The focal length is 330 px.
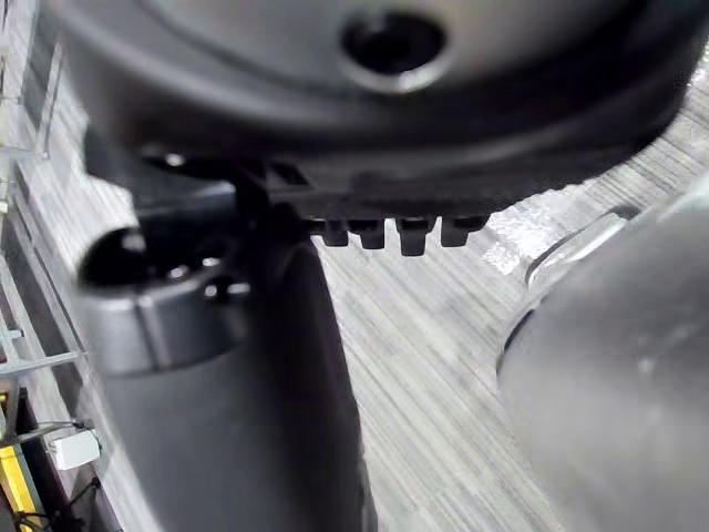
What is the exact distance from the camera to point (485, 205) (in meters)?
0.075

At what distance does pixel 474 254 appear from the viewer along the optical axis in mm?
727

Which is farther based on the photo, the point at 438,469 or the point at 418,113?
the point at 438,469

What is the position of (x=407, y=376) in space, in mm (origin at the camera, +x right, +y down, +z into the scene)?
(118, 273, 868)

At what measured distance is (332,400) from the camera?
6.7cm

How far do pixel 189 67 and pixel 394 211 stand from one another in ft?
0.150

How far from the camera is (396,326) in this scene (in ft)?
2.811

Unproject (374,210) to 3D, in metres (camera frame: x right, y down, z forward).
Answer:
(0.003, -0.013, 0.073)

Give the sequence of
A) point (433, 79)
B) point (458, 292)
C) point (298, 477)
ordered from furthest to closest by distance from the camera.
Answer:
point (458, 292) > point (298, 477) > point (433, 79)

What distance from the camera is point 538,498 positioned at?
0.752 m

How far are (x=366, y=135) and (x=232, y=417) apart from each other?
0.148 ft

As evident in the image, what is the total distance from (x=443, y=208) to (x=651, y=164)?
0.701 meters

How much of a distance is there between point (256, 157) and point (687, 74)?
0.202 feet

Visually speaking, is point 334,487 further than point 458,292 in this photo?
No

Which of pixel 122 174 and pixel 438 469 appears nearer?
pixel 122 174

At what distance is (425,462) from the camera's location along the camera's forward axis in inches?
34.98

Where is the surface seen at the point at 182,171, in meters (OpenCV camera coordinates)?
(-0.027, -0.015, 0.050)

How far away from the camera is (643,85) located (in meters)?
0.042

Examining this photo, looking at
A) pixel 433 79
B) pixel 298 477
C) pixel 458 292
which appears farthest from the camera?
pixel 458 292

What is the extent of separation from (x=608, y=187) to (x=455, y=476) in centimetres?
74.2

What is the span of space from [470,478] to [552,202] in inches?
26.67

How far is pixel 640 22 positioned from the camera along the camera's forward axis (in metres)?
0.038

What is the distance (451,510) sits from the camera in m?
0.874
